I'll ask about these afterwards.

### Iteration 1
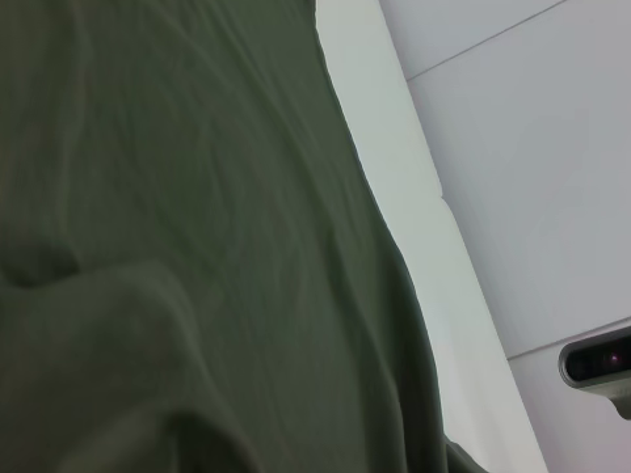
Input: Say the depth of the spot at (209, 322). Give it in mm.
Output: 361 millimeters
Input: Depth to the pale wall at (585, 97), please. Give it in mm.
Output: 931 millimeters
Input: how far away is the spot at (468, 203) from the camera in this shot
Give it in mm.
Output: 972 millimeters

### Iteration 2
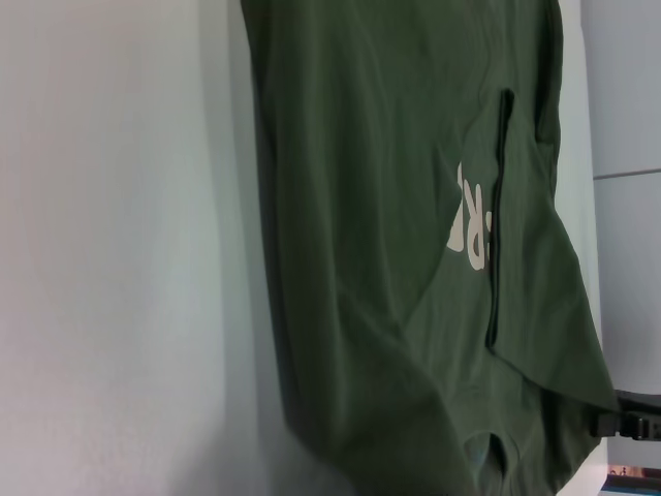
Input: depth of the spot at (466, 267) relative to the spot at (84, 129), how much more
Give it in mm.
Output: 207 millimeters

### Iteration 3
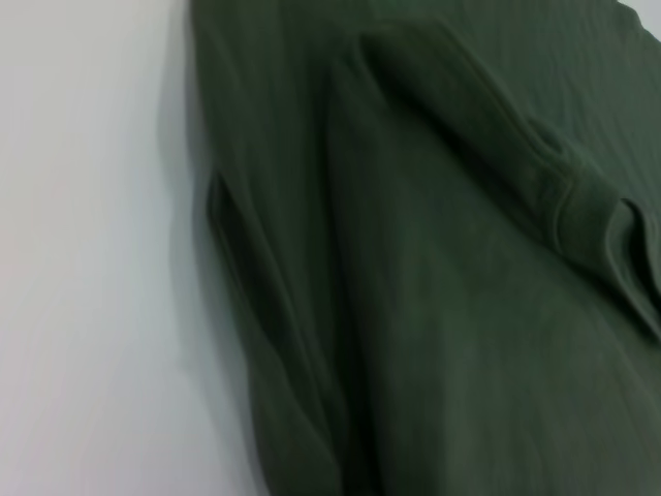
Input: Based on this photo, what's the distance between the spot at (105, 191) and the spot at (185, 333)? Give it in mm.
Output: 44 millimeters

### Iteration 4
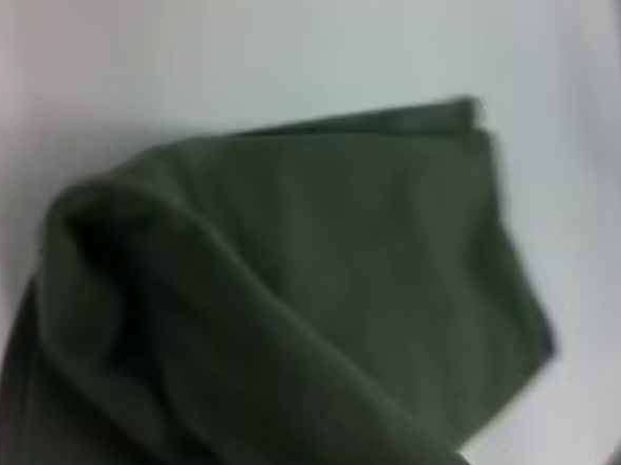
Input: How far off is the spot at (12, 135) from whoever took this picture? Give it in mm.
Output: 240 millimeters
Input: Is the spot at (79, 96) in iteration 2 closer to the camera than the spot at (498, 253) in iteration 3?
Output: yep
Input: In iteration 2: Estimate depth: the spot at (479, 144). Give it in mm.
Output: 367 millimeters
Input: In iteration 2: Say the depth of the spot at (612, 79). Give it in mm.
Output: 859 millimeters
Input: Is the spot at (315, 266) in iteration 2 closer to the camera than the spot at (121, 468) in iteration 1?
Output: yep
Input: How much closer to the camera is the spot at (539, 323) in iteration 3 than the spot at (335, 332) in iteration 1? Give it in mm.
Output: 199 millimeters
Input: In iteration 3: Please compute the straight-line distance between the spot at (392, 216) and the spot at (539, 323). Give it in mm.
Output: 97 millimeters
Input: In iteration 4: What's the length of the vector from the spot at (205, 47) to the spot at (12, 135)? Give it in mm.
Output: 111 millimeters
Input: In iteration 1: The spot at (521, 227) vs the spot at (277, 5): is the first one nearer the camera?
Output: nope
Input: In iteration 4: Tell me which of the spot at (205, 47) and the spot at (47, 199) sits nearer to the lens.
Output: the spot at (47, 199)
